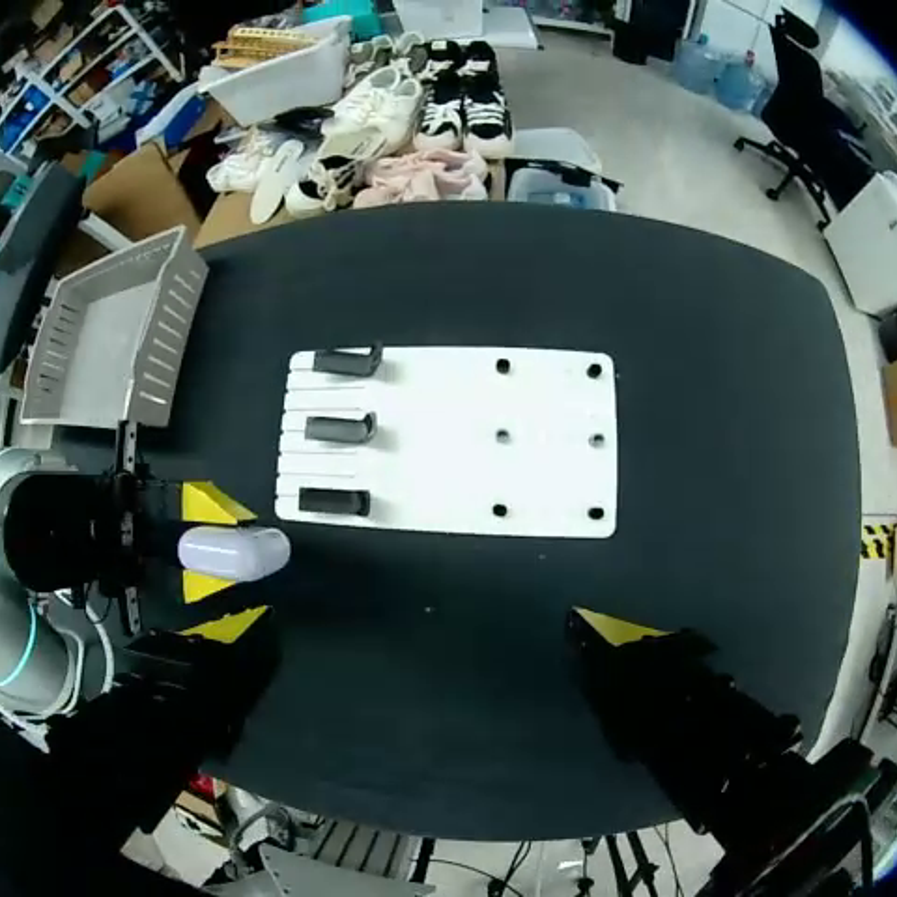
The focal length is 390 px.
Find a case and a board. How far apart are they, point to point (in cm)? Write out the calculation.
Case: at (238, 550), depth: about 15.9 cm
Board: at (462, 469), depth: about 32.4 cm
Offset across the image: about 12.0 cm
Depth offset = 32.4 - 15.9 = 16.5 cm
Straight-line distance = sqrt(offset across the image^2 + depth offset^2) = sqrt(12.0^2 + 16.5^2) = 20.4 cm
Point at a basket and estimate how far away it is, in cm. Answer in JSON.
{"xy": [99, 337], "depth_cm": 44.1}
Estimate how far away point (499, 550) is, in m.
0.320
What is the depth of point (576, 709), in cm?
29.4
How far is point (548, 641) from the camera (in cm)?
30.5
